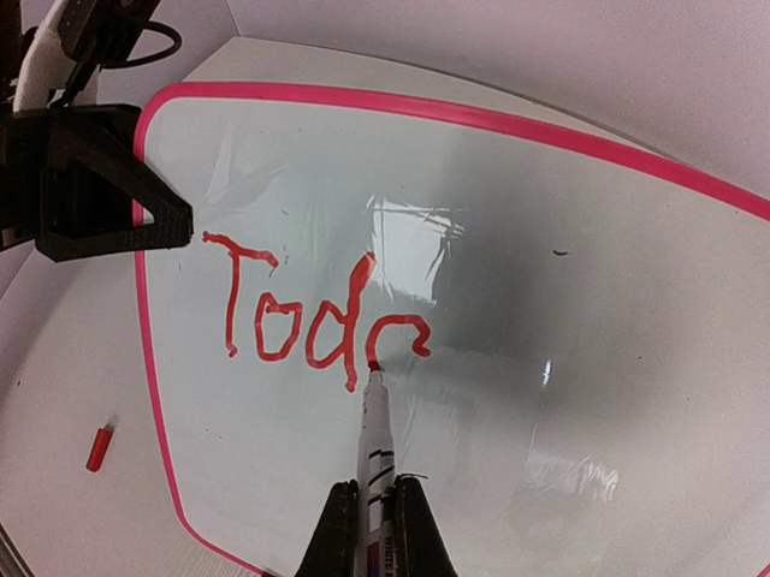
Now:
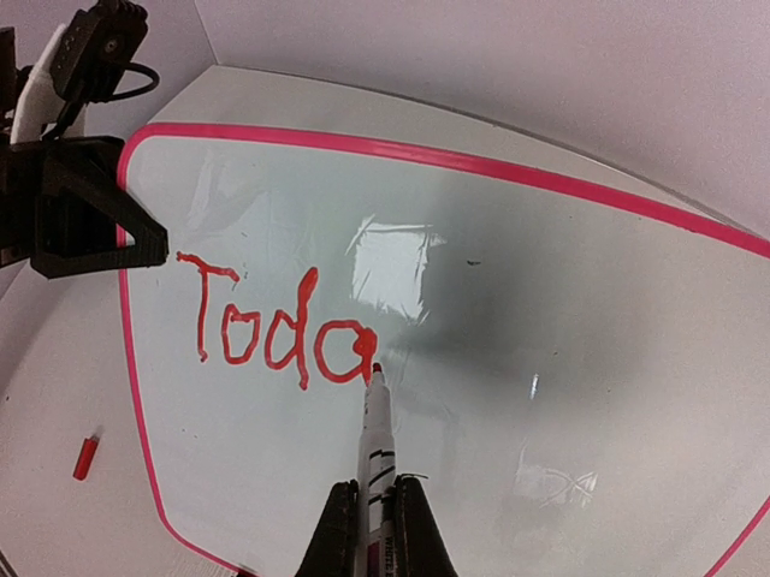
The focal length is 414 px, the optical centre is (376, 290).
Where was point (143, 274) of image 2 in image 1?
[163, 257]
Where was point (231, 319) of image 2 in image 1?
[267, 309]
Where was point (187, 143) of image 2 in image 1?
[216, 105]
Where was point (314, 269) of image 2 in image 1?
[370, 255]
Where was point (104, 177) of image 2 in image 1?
[118, 146]
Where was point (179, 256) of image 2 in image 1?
[206, 237]
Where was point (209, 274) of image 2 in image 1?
[242, 258]
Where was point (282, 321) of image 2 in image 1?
[328, 314]
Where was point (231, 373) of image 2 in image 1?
[264, 370]
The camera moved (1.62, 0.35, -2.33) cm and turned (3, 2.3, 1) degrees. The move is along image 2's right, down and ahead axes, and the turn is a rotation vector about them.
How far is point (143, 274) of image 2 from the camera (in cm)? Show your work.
Same point in image 1: (163, 257)
Lens distortion: too large to triangulate
Depth by eye ≈ 18.1 cm
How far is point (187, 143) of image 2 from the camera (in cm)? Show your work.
Same point in image 1: (216, 105)
Lens distortion: too large to triangulate
Depth by eye ≈ 15.5 cm
